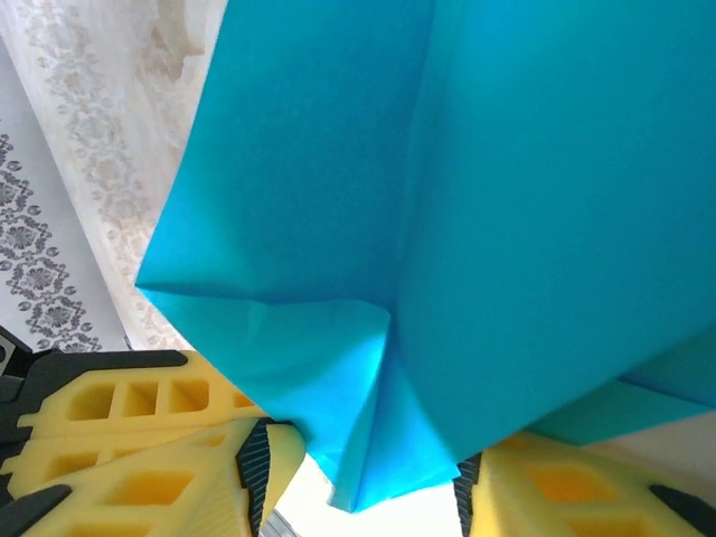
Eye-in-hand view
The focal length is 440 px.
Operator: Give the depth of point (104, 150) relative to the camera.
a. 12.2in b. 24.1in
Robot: a
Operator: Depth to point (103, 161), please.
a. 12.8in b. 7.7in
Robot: a
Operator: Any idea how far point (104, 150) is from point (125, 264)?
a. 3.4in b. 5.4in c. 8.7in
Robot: b
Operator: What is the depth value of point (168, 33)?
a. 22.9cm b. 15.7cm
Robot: b
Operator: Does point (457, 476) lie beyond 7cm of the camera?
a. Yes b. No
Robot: a
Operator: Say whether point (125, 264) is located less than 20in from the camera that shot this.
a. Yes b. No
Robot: a
